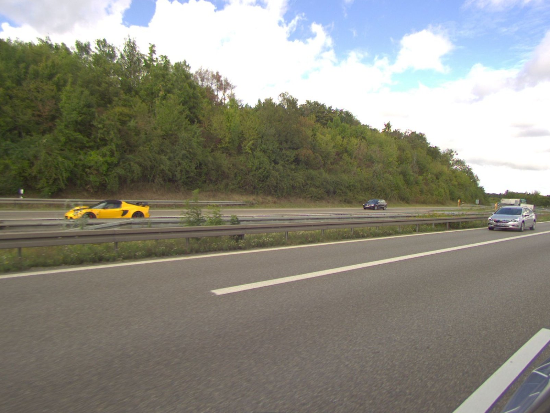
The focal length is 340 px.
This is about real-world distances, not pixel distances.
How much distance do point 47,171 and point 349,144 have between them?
194 ft

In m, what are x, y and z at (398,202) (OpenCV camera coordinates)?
(25.42, -0.75, 70.48)

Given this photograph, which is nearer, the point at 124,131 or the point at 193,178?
the point at 124,131

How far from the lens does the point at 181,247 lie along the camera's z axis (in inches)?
384

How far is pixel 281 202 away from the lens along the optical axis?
145ft

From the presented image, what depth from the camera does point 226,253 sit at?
9744 millimetres

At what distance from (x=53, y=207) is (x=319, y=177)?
120ft

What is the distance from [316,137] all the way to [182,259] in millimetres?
60270

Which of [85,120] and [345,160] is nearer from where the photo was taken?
[85,120]

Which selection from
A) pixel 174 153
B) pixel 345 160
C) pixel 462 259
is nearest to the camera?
pixel 462 259

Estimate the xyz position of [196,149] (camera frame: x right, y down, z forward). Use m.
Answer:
(-8.44, -5.89, 36.37)

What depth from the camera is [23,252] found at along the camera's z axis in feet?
24.3

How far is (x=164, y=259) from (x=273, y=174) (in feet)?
119

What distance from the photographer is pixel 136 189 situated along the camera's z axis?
1249 inches

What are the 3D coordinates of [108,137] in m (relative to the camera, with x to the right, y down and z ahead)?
(-14.53, -5.81, 29.49)

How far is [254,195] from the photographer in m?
42.5

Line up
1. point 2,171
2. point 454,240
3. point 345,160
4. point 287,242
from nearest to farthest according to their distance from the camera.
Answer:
point 287,242 → point 454,240 → point 2,171 → point 345,160

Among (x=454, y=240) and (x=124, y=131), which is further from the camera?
(x=124, y=131)

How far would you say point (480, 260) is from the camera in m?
9.06

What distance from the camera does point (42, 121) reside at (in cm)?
2825

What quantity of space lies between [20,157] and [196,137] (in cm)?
1696

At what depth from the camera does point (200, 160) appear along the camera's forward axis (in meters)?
36.9

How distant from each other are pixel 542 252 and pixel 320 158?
162 ft
